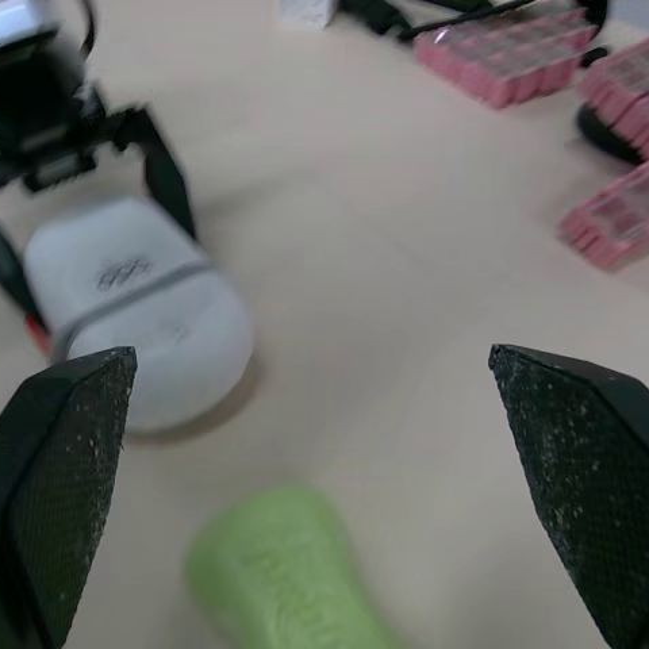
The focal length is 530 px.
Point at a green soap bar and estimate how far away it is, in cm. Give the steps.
Position in the image: (271, 575)
Edges: (218, 625), (350, 560)
Size in the image = √((350 - 218)² + (625 - 560)²) = 147 px
Actual size ≈ 4.0 cm
Depth = focal length · actual size / size in the image = 530 · 4.0 / 147 = 14.4 cm
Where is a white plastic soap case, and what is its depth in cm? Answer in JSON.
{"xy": [115, 250], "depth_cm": 20.8}
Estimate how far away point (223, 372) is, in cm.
18.8
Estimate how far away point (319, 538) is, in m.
0.15
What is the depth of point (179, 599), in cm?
15.6
